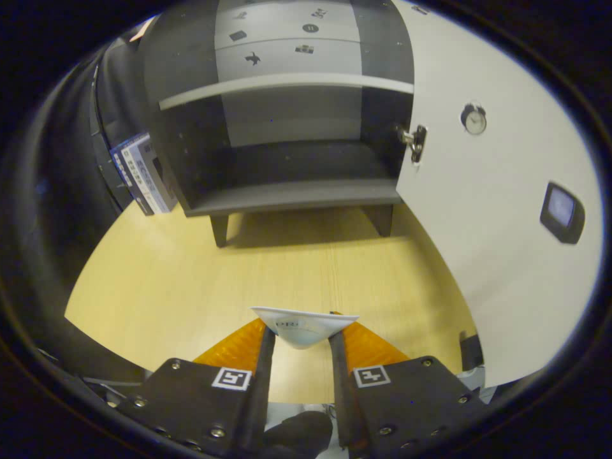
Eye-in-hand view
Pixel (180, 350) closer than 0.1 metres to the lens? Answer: nope
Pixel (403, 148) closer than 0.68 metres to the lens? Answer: yep
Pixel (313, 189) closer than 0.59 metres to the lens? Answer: yep
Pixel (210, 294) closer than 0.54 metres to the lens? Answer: yep
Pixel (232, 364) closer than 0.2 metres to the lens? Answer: yep
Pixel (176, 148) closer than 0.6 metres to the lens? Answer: yep
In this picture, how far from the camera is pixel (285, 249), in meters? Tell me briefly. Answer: I'd estimate 0.382 metres.
